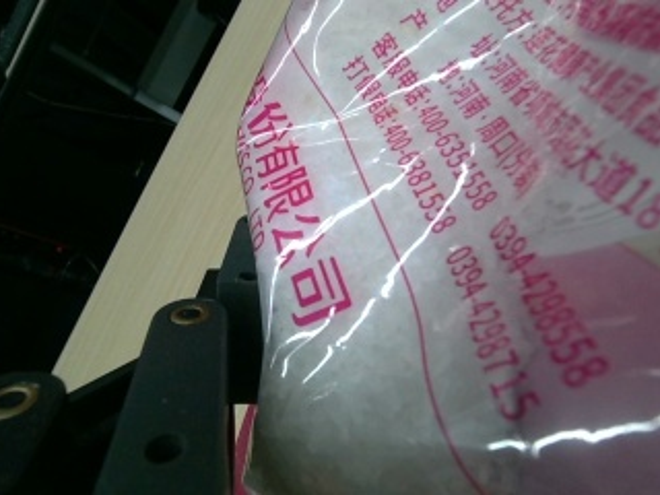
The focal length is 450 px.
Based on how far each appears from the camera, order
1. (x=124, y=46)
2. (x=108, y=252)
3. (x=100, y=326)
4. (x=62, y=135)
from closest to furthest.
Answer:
1. (x=100, y=326)
2. (x=124, y=46)
3. (x=62, y=135)
4. (x=108, y=252)

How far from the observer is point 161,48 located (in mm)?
1485

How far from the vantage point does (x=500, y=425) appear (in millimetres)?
58

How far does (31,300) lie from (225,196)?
1.257 meters

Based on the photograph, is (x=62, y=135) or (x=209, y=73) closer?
(x=209, y=73)

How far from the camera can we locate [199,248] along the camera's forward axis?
35.0 cm

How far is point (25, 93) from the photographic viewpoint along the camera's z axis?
1.064 metres

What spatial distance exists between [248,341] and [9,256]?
6.363ft

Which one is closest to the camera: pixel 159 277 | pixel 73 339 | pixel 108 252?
pixel 159 277

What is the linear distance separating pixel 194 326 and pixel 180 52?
5.382 feet

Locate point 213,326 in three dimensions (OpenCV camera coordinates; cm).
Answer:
(-1.9, 1.3, 7.2)

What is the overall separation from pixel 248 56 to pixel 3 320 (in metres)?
1.250

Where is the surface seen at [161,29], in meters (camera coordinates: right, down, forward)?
(-0.580, -0.750, 1.510)

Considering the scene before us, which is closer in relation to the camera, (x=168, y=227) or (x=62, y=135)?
(x=168, y=227)

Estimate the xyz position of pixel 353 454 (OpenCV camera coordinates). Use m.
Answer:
(0.003, 0.031, 0.067)

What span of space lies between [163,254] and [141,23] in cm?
143.0

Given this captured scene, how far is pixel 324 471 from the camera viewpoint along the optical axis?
0.069 meters

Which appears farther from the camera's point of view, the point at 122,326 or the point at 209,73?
the point at 209,73

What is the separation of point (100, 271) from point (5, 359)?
2.122 feet

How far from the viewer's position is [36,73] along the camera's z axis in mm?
1054

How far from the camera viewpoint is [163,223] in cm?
40.9

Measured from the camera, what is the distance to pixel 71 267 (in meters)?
1.729

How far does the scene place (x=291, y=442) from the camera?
0.071 m
